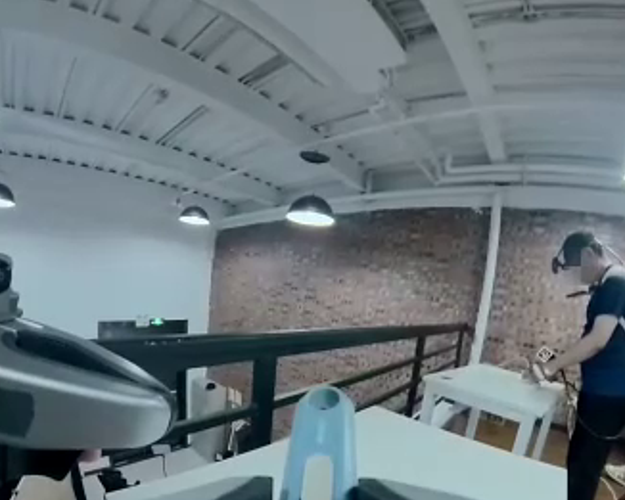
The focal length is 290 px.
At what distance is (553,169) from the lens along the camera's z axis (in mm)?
2419

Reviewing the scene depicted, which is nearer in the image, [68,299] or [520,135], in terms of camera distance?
[520,135]

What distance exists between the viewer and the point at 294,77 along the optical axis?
2.56 metres

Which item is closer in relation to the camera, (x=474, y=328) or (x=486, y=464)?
(x=486, y=464)

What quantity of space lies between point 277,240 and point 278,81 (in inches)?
116.12

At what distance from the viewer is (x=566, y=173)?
2.41 meters

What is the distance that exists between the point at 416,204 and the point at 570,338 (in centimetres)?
238.4

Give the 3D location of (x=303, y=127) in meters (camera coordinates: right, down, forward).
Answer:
(-0.095, -1.365, 3.265)

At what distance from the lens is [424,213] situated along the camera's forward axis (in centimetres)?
369.8

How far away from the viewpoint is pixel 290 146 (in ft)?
10.56

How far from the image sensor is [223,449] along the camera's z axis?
3.98 meters

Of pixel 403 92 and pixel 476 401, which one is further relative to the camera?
pixel 403 92

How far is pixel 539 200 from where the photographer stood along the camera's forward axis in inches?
111.34

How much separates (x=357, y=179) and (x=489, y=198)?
5.571 ft

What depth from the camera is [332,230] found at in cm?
452.0

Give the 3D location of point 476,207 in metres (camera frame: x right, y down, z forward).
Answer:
(1.929, -0.578, 3.284)

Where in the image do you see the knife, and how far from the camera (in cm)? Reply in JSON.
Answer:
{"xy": [315, 433], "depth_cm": 9.6}

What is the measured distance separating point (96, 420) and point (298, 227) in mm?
4912
